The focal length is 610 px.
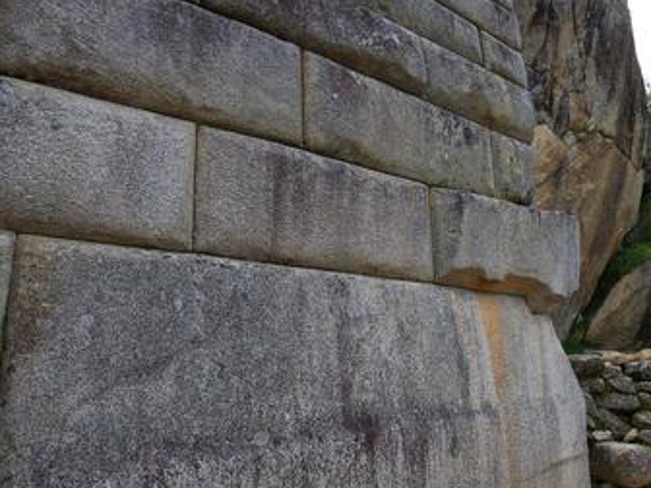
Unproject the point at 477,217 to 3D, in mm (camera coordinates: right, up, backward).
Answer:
(746, 128, -2932)

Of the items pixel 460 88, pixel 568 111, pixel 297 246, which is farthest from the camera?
pixel 568 111

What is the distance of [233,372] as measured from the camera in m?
1.96

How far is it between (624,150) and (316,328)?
26.1 feet

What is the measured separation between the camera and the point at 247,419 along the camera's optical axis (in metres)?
1.96

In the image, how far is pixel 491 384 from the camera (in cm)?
292

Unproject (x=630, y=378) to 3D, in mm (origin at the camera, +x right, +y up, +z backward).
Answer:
(3158, -1393, -6004)

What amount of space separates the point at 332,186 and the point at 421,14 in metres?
1.30

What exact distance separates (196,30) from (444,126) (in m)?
1.31

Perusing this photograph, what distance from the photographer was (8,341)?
159 centimetres

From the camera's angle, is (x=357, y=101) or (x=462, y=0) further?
(x=462, y=0)

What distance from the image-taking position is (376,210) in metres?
2.50

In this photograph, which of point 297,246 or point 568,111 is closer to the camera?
point 297,246

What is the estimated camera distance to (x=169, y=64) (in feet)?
6.60

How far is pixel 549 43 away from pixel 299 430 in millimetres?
7194

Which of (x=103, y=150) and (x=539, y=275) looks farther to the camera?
(x=539, y=275)

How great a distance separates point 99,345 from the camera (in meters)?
1.72

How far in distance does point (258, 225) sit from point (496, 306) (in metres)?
1.55

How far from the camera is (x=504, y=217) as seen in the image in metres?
3.11

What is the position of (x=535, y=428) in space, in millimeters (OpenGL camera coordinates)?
(1125, -988, -3154)

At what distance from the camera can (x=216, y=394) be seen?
191cm

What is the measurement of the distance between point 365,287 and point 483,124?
137 cm

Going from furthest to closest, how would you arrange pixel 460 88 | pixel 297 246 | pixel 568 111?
1. pixel 568 111
2. pixel 460 88
3. pixel 297 246
